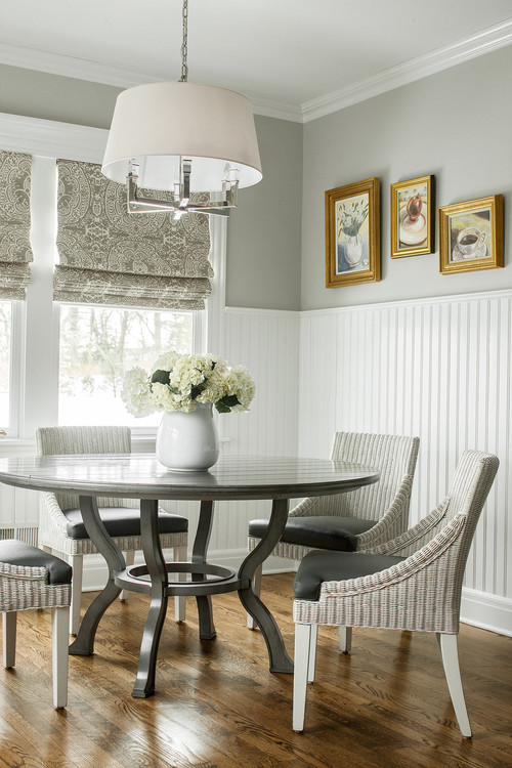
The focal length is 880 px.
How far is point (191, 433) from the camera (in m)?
3.21
